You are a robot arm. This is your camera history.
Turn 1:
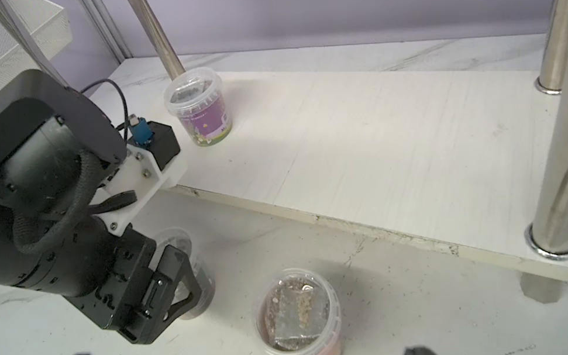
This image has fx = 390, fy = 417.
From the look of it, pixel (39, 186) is 0.20 meters from the camera.
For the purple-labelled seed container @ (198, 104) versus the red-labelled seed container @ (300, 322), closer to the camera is the red-labelled seed container.
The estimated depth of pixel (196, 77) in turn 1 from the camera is 0.46 meters.
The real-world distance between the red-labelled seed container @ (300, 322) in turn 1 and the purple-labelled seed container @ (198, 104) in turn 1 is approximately 0.23 meters.
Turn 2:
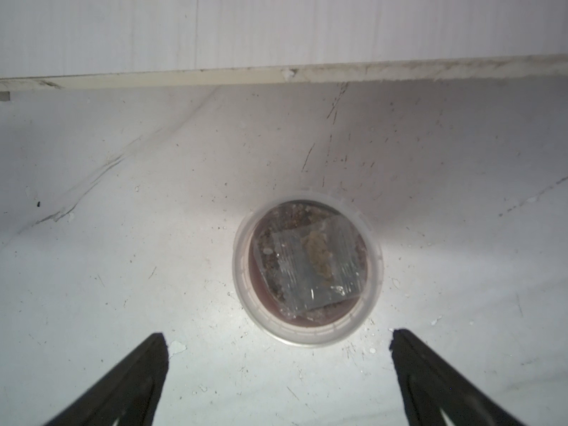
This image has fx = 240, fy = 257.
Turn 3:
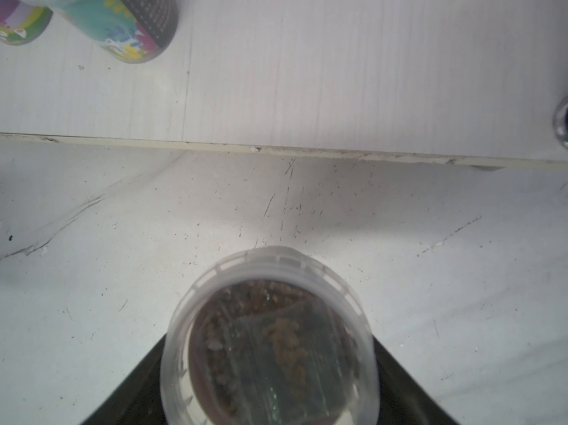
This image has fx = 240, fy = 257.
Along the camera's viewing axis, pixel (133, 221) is 0.21 meters out.
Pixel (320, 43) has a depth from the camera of 0.14 meters.
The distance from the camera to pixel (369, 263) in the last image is 0.20 meters.
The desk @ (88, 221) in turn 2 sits 0.21 meters from the camera.
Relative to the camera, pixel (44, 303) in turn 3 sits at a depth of 0.21 meters.
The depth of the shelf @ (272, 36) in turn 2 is 0.10 meters.
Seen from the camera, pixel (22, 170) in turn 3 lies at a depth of 0.21 meters.
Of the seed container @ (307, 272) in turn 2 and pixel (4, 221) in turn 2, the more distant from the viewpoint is pixel (4, 221) in turn 2.
